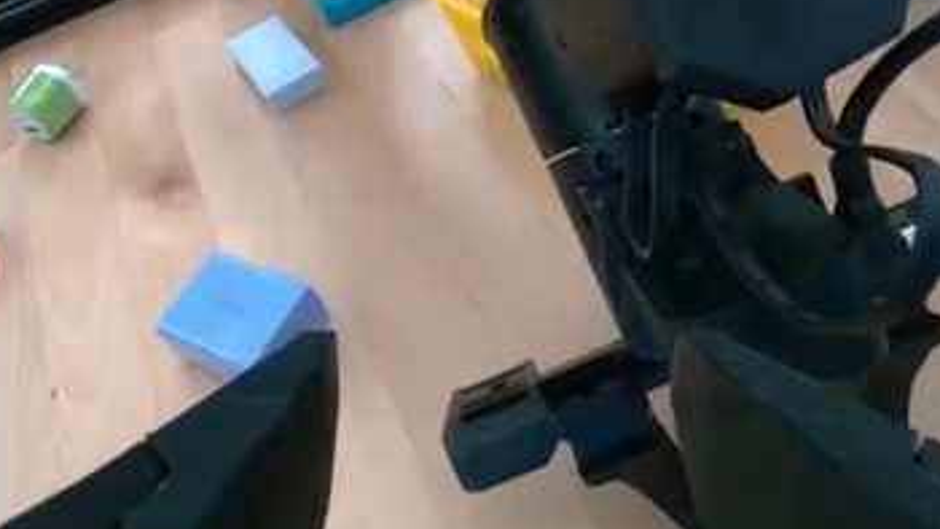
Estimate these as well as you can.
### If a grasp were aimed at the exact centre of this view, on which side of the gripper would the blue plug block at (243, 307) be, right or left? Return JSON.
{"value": "left"}

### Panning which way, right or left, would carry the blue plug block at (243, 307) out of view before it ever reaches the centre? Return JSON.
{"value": "right"}

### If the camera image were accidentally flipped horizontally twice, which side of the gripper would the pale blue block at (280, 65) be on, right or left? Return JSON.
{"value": "left"}

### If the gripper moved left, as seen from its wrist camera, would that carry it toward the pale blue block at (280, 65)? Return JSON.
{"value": "yes"}

